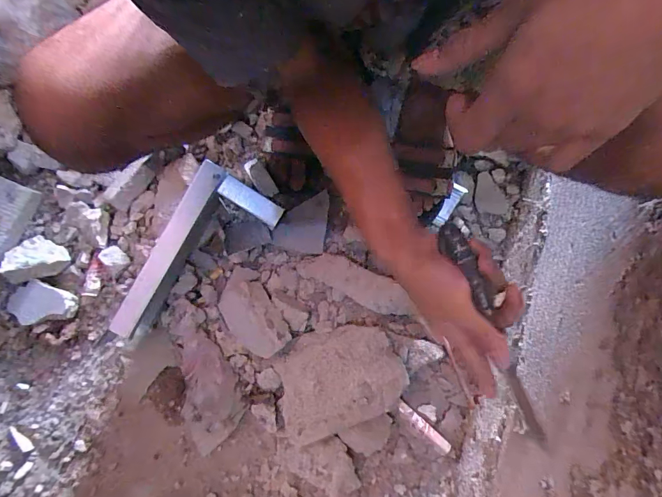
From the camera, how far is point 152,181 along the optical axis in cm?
67.7

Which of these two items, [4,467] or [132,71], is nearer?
[132,71]

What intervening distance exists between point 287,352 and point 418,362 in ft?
0.675

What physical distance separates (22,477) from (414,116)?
85.3 cm

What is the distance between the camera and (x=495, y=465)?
1.593 feet

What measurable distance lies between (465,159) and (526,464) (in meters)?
0.456

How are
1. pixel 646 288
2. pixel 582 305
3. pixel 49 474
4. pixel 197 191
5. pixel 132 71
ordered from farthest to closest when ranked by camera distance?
pixel 49 474 > pixel 197 191 > pixel 582 305 > pixel 132 71 > pixel 646 288

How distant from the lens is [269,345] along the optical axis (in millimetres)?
597

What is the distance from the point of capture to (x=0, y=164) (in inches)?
27.00

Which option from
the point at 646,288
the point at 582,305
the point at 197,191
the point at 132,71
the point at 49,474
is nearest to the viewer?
the point at 646,288

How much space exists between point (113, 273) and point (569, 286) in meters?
0.675

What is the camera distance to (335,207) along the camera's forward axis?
2.206 feet

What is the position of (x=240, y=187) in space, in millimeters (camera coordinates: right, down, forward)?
(-138, -94, 609)

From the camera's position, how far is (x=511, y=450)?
1.509 feet

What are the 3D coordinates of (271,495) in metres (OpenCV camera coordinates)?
(-0.095, 0.393, 0.630)

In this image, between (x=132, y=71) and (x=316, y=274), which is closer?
(x=132, y=71)

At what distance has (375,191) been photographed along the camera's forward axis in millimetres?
372

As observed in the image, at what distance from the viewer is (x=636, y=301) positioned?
0.325m

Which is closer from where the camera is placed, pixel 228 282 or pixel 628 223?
pixel 628 223

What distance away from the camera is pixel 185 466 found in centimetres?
64.0

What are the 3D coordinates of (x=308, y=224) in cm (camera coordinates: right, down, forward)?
(-3.8, -4.0, 66.1)

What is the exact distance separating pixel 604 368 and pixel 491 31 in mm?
302

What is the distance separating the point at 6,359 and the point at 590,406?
85.9cm
